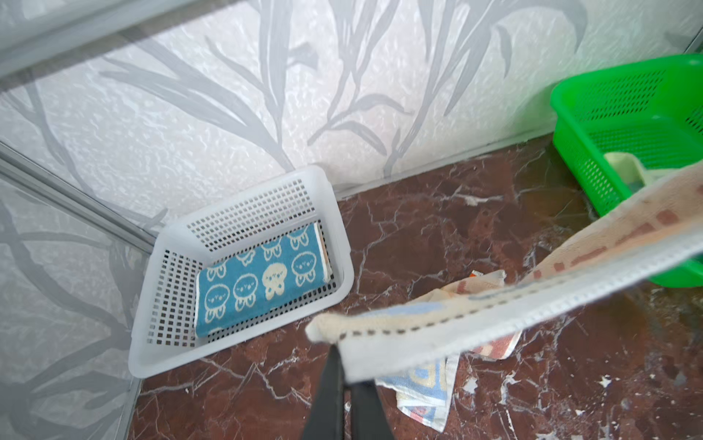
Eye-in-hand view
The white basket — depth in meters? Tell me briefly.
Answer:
From where the picture was taken, the white basket is about 0.487 m away.
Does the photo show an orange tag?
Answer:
No
